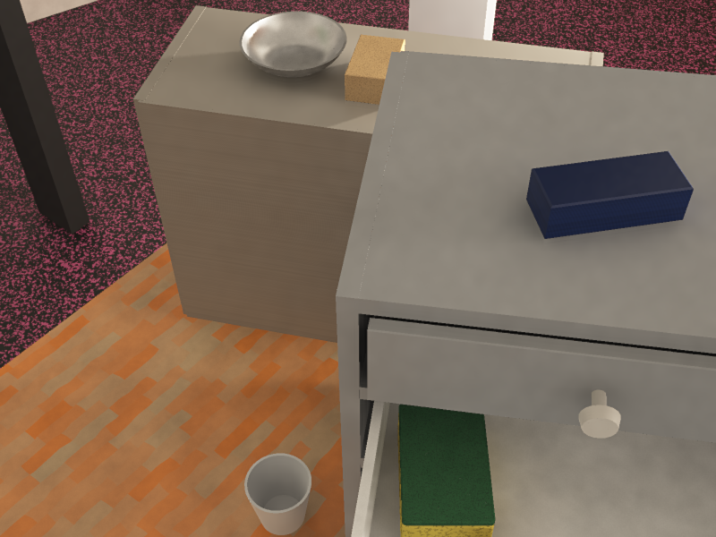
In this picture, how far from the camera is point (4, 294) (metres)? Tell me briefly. 2.478 m or so.
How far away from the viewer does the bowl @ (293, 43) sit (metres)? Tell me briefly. 1.070 m, roughly.
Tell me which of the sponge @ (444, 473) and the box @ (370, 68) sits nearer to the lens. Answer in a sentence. The sponge is closer.
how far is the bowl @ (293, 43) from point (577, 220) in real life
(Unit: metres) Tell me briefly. 0.557 m
